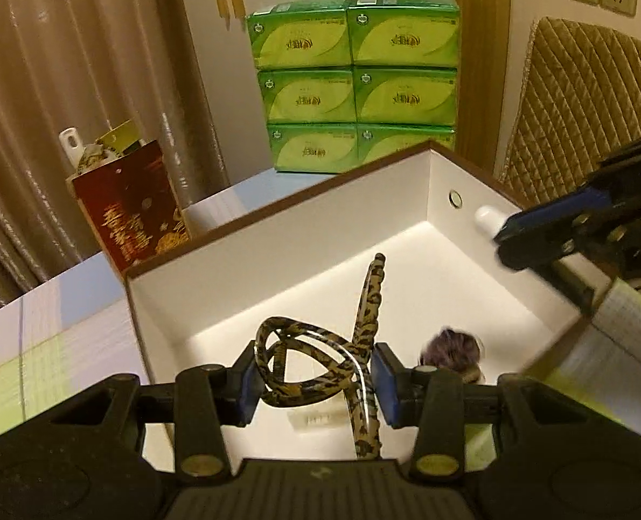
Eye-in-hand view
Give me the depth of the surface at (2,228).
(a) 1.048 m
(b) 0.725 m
a
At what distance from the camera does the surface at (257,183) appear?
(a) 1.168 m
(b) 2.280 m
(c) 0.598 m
c
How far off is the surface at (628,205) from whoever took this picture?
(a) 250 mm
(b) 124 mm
b
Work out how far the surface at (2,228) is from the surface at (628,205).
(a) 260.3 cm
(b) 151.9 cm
b
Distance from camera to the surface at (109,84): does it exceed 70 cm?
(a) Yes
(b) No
a
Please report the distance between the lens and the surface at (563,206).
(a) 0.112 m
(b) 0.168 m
b
